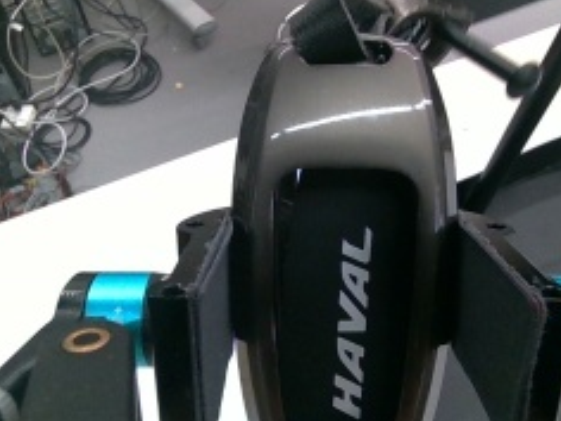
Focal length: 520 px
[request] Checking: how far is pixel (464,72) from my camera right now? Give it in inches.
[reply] Roughly 16.5 inches.
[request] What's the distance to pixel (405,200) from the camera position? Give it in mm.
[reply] Roughly 82 millimetres.
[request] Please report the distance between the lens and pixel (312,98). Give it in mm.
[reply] Roughly 83 millimetres.
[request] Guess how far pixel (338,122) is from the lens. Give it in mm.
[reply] Roughly 81 millimetres.
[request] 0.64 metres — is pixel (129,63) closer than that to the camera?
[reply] No.
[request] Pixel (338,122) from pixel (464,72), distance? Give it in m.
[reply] Roughly 0.378 metres.
